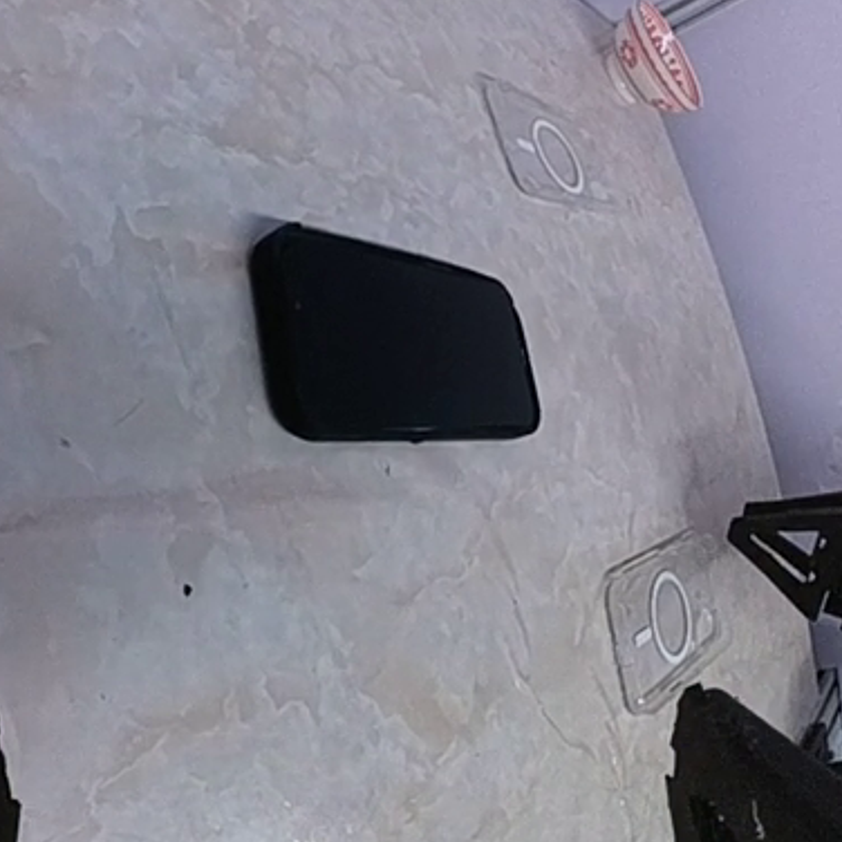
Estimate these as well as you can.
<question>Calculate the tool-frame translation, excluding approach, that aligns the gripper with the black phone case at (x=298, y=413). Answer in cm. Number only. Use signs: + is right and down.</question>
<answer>-1.0, 4.0</answer>
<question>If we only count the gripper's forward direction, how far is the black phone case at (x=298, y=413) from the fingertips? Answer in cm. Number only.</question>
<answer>15.9</answer>
